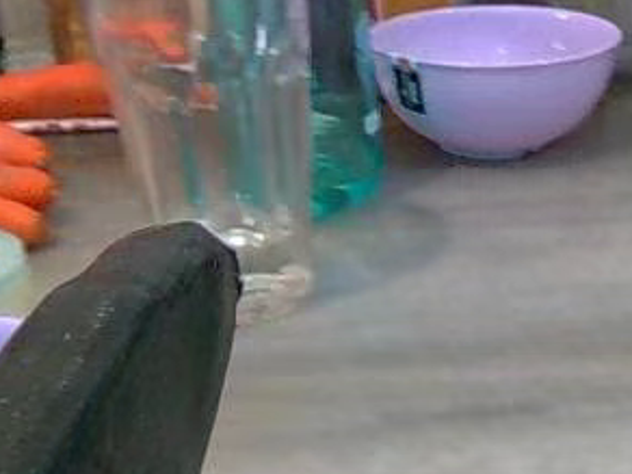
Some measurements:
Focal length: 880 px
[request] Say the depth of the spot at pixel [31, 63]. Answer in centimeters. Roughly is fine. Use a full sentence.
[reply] Relative to the camera, the spot at pixel [31, 63] sits at a depth of 62 cm.
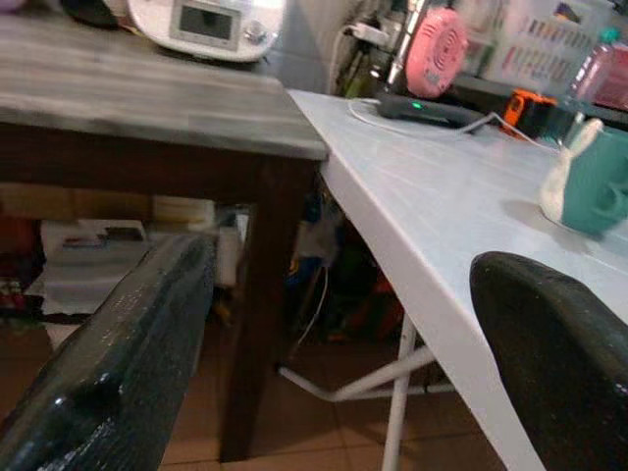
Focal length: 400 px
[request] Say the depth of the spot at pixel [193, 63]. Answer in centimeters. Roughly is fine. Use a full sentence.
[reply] Relative to the camera, the spot at pixel [193, 63] sits at a depth of 70 cm.
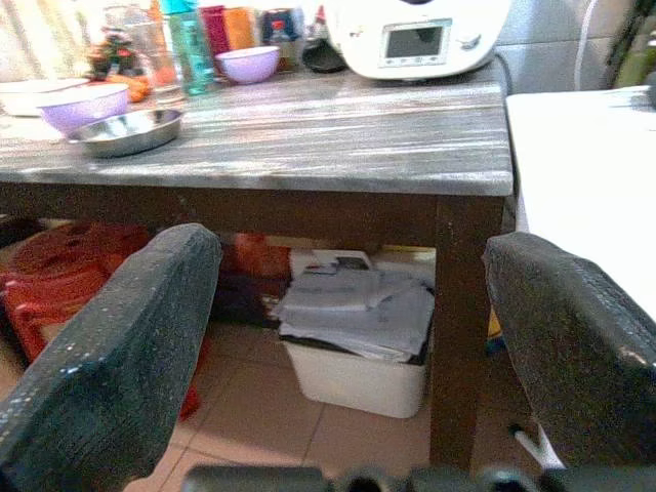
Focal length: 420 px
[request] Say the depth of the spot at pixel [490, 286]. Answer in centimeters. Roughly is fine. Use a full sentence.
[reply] Relative to the camera, the spot at pixel [490, 286] sits at a depth of 10 cm.
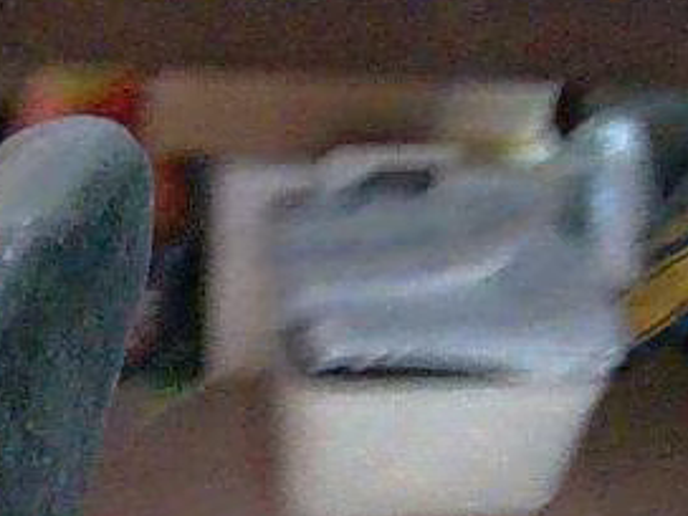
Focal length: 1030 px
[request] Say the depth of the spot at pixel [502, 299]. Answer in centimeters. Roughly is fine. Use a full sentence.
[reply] Relative to the camera, the spot at pixel [502, 299] sits at a depth of 96 cm.
